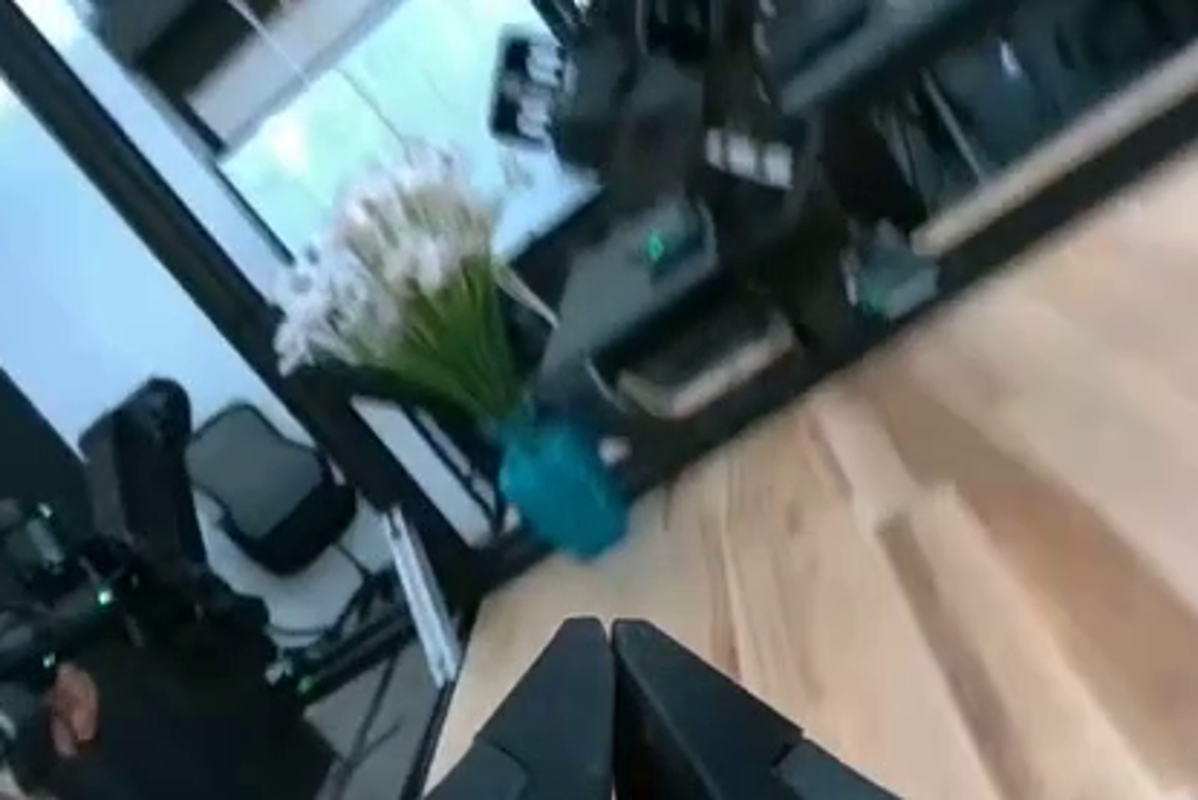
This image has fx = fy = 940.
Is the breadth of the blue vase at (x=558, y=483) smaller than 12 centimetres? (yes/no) yes
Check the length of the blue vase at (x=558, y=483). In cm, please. 12.0
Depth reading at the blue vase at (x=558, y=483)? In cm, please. 69.1
